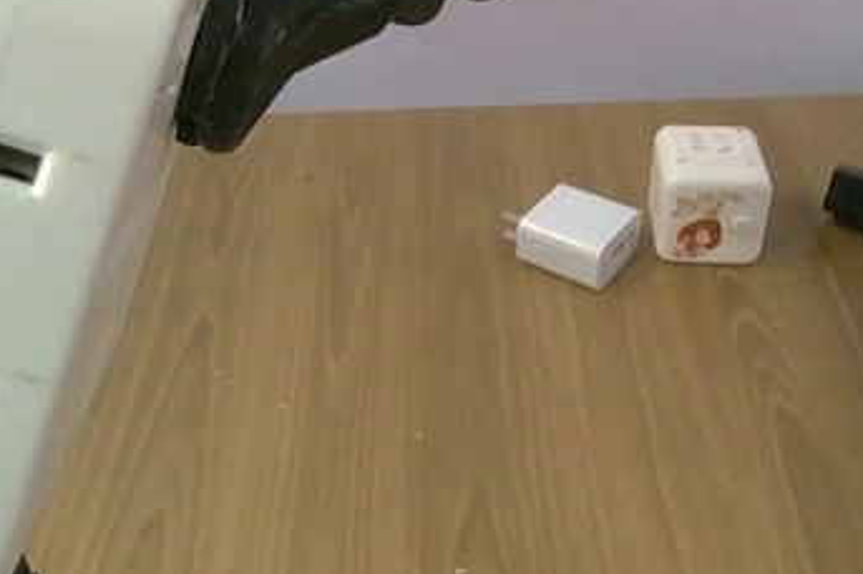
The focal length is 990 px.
Planning a pinch grasp on the white adapter seen at 579,235: how wide is it in centimetres? Leave out the unit.
Answer: 6.3
I want to know how far the white adapter seen at 579,235 is from the camera. In centimetres, please. Leave out the unit.
Answer: 52.0
